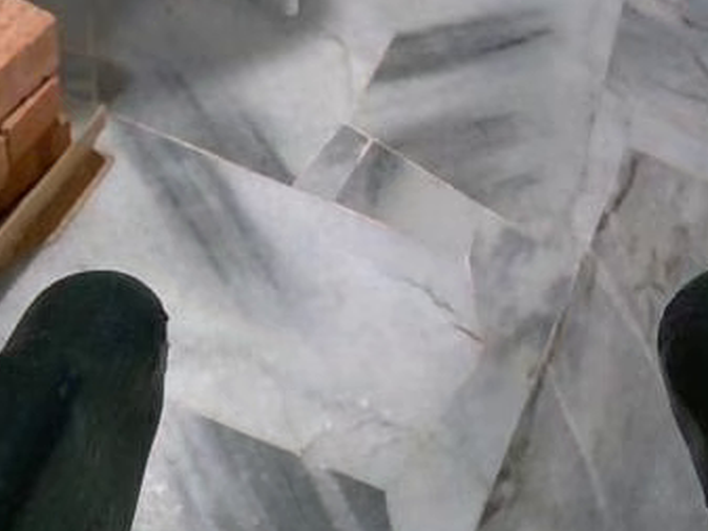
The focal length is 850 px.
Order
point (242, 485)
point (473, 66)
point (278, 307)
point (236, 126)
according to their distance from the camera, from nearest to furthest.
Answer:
point (242, 485)
point (278, 307)
point (236, 126)
point (473, 66)

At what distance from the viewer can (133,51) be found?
1102 millimetres

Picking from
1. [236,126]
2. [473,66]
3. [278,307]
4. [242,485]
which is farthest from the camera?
[473,66]

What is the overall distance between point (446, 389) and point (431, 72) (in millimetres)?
497

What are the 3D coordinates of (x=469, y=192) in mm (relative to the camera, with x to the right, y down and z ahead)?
(146, -92, 1096)

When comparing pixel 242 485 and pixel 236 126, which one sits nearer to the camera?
pixel 242 485

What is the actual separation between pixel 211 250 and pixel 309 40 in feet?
1.28

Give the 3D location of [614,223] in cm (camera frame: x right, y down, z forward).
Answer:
(33.9, -5.4, 112.6)

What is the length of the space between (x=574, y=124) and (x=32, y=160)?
727 mm

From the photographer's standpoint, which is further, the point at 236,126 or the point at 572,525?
the point at 236,126

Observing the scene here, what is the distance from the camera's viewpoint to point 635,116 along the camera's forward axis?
1264mm

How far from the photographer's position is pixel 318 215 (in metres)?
1.02

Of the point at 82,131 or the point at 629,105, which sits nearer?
the point at 82,131

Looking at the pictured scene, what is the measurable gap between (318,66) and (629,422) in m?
0.60

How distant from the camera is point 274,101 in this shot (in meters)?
1.11

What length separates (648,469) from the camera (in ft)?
3.05

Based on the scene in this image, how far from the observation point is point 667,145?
4.077 ft

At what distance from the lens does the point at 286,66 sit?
115.2 centimetres

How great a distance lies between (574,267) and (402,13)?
473 mm

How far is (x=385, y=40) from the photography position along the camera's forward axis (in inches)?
48.42

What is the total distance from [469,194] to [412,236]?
0.372ft

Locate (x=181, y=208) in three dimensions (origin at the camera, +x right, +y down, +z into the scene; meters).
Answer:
(-0.195, -0.063, 0.977)

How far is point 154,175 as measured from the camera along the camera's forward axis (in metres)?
1.00
